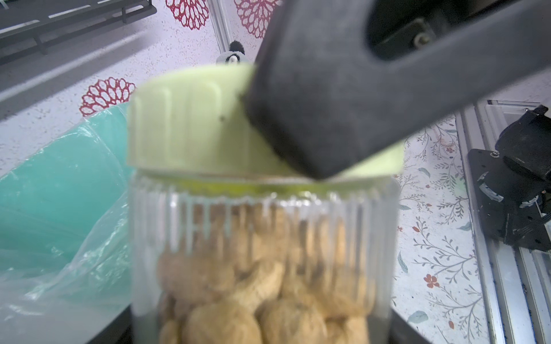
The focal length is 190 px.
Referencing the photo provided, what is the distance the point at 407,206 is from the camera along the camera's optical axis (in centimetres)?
37.1

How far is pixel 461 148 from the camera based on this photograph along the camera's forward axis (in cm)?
43.6

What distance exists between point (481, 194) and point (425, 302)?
0.23 metres

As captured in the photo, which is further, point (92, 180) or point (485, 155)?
point (485, 155)

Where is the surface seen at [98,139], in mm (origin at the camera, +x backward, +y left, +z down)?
(-266, 226, -39)

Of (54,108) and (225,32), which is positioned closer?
(54,108)

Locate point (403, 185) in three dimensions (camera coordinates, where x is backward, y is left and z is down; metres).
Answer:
(-0.401, -0.295, 0.031)

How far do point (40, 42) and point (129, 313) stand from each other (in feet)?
1.45

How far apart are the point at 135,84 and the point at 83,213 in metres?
0.40

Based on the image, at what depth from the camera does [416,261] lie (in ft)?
1.02

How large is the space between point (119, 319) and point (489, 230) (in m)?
0.49

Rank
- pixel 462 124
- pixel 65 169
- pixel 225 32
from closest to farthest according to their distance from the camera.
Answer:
pixel 65 169 < pixel 462 124 < pixel 225 32

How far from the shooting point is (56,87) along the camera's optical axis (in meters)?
0.39

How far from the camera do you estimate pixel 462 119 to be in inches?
19.35

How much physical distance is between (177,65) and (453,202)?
0.78 metres

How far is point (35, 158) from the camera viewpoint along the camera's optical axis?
0.692 feet

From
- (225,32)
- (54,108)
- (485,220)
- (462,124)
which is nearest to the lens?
(485,220)

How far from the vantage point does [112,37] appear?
458mm

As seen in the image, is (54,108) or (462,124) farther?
(462,124)

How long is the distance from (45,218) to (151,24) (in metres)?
0.54

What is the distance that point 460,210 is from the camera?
1.161ft

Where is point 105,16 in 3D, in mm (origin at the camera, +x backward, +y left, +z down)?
(-375, 305, -282)

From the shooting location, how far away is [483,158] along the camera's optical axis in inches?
15.64
